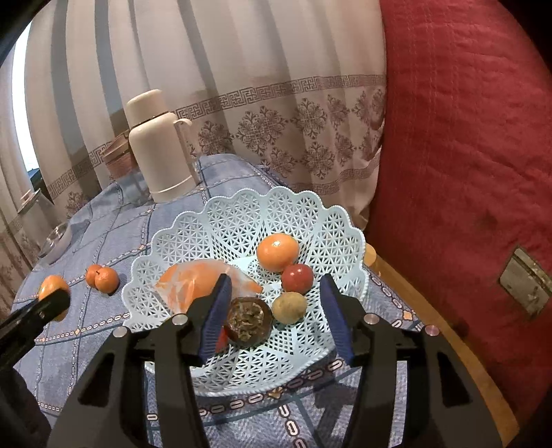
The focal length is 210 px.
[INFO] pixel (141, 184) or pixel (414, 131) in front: Pixel (141, 184)
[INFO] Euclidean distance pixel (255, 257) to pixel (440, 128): 82.1 cm
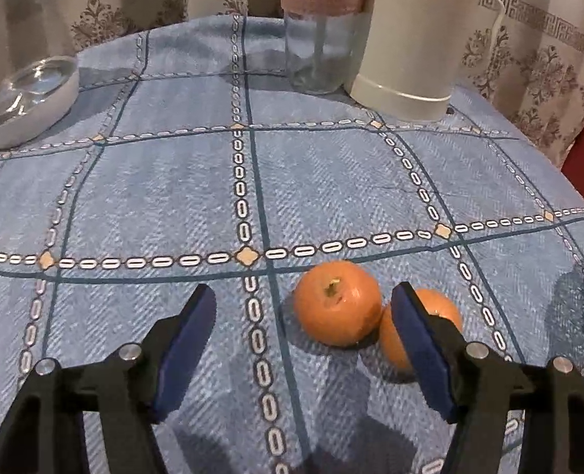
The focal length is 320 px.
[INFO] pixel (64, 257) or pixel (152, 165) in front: Pixel (64, 257)
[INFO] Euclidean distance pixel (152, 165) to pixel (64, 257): 9.3 cm
